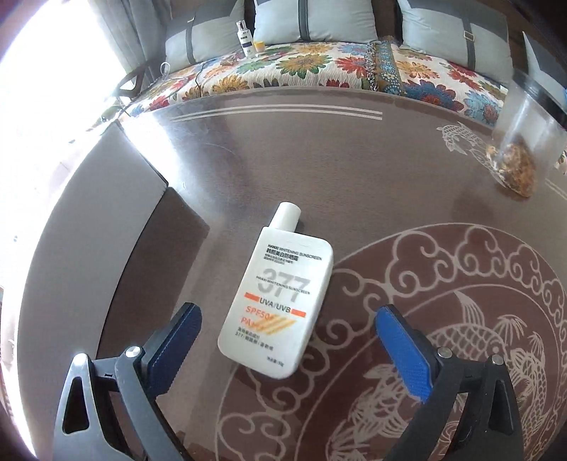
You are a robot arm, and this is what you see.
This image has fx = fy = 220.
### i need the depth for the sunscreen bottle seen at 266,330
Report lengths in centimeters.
About 11.1 centimeters.

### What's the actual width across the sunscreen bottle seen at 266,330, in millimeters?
About 49 millimeters.

